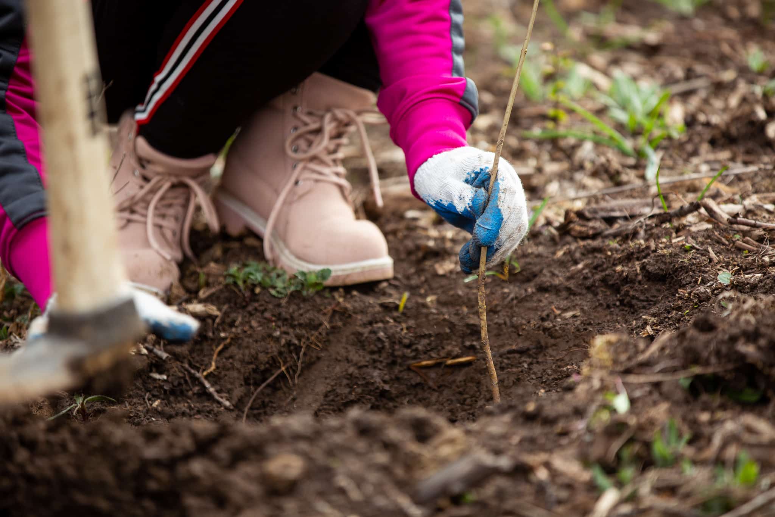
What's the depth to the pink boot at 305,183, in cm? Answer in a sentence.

From where the picture was taken, the pink boot at 305,183 is about 116.0 centimeters away.

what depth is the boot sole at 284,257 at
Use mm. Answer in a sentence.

The boot sole at 284,257 lies at roughly 1130 millimeters from the camera.

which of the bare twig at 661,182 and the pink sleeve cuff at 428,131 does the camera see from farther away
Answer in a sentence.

In this photo, of the bare twig at 661,182 and the pink sleeve cuff at 428,131, the more distant one is the bare twig.

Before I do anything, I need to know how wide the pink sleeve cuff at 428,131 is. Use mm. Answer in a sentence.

Side to side, the width of the pink sleeve cuff at 428,131 is about 87 millimeters.

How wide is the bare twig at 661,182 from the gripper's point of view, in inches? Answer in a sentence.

The breadth of the bare twig at 661,182 is about 0.2 inches.

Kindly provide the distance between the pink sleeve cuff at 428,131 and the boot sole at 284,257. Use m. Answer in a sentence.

Measured in 3D, the distance from the pink sleeve cuff at 428,131 to the boot sole at 284,257 is 0.244 meters.

